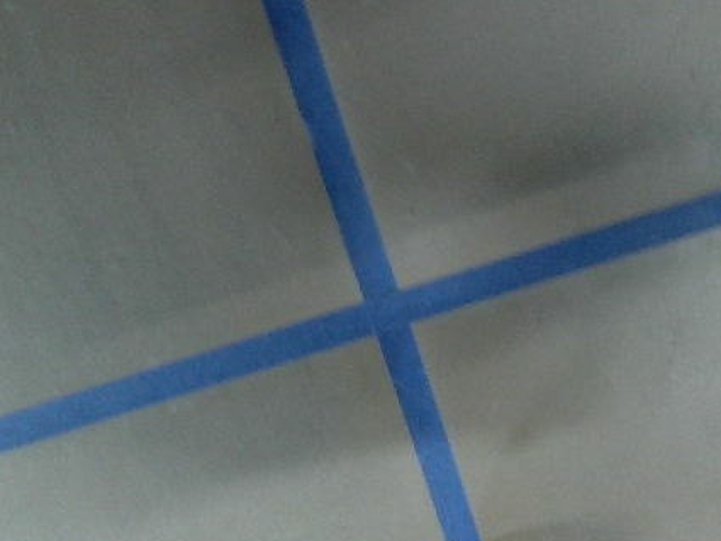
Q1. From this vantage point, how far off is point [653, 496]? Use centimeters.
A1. 21.7 cm

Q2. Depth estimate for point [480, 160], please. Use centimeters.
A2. 20.2 cm

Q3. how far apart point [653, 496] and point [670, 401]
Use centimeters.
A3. 2.8 cm

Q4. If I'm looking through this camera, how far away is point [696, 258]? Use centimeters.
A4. 20.6 cm

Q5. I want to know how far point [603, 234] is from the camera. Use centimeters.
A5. 20.5 cm

